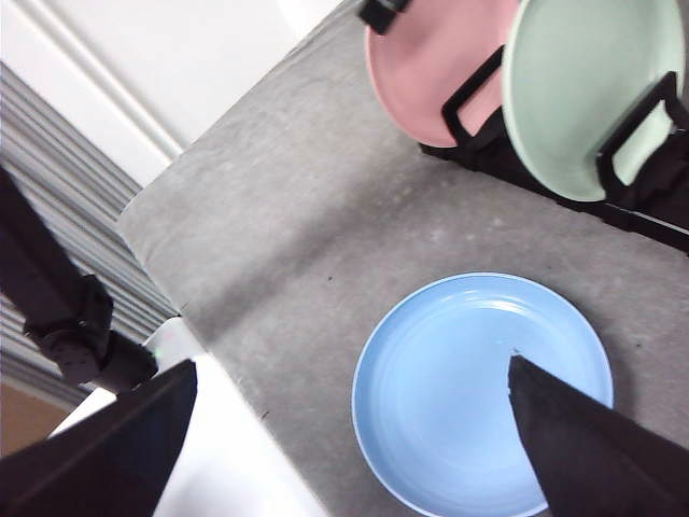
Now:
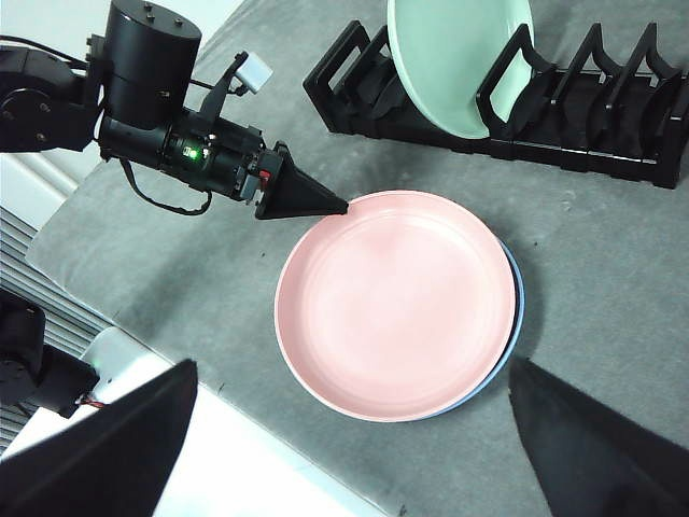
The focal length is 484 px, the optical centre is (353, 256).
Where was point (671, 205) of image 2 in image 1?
out of view
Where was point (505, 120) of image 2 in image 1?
[627, 183]
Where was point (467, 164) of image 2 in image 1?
[573, 223]
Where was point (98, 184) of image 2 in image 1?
[190, 164]
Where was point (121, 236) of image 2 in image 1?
[201, 224]
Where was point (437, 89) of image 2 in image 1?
[551, 140]
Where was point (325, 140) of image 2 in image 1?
[415, 161]
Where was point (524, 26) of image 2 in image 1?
[672, 75]
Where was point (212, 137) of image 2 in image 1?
moved
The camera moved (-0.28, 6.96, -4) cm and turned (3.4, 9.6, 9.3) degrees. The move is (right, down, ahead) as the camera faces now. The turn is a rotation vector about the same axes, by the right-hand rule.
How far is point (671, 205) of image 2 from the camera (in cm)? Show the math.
Same point in image 1: out of view, so can't triangulate
Estimated depth ≈ 40.1 cm
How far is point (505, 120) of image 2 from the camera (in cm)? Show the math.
Same point in image 1: (627, 183)
Lens distortion: small
Without the rotation = (627, 183) rotated by (-3.4, -9.6, -9.3) degrees = (515, 183)
Parallax in y = 183 - 120 = 63 px
Pixels from centre = 183 - 256 = -73 px
Depth = (focal length × move down - pixels from centre × move ahead) / parallax = (484 × 6.96 - (-73) × (-4)) / 63 = (3368.64 - 292) / 63 = 3076.64 / 63 = 48.8 cm
